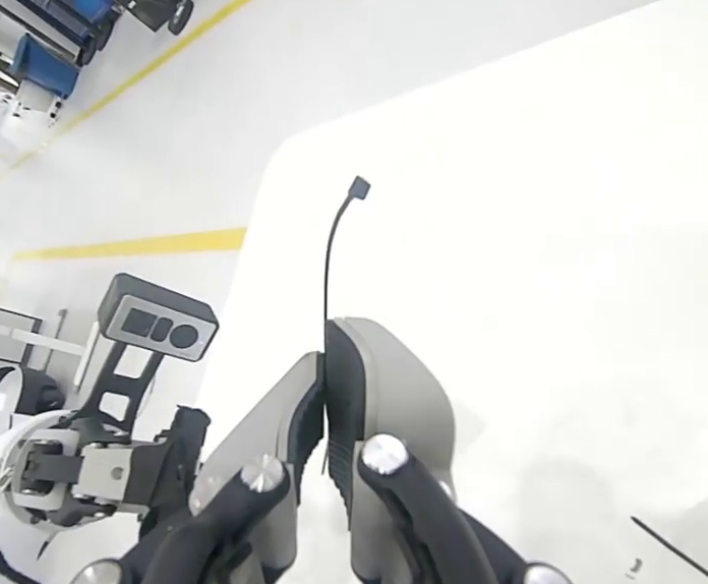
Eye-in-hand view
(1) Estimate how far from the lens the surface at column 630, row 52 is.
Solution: 378 mm
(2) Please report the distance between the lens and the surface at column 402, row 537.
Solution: 74 mm
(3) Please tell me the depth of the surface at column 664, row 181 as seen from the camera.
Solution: 322 mm
